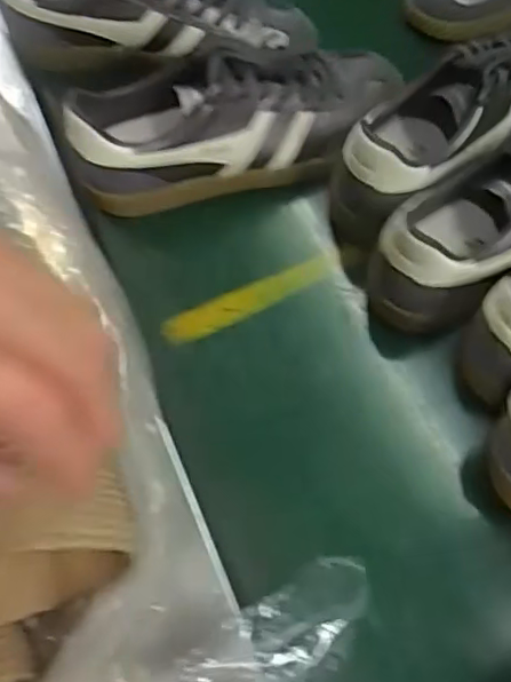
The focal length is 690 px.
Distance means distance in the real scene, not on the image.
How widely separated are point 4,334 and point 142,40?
45.0 cm

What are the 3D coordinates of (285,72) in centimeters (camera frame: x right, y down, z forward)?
(2.3, -20.2, 50.4)

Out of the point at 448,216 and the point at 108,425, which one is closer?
the point at 108,425

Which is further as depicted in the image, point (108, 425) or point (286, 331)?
point (286, 331)

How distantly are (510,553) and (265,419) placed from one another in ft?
0.636

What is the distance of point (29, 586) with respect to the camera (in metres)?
0.382

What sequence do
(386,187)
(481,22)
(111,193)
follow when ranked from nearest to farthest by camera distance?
(386,187), (111,193), (481,22)

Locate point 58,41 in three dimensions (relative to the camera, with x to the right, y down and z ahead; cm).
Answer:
(-17.1, -26.1, 58.9)

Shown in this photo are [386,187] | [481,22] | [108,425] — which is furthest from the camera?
[481,22]

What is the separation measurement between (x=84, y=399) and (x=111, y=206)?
356 mm

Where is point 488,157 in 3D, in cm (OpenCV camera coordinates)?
(16.1, -12.7, 46.0)

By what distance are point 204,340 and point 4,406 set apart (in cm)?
31.3

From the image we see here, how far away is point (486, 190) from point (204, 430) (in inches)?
9.94

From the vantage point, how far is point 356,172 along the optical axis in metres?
0.475

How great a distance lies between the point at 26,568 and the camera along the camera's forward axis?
0.379m

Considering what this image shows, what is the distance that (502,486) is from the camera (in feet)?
1.392

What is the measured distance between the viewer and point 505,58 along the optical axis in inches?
18.29

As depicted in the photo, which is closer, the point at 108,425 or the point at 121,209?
the point at 108,425

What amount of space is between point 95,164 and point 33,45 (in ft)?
0.622

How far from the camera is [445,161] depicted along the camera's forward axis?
0.480 meters

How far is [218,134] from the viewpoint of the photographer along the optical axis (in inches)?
19.78

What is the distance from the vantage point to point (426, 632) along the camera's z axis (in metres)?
0.432

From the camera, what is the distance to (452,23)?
585 millimetres
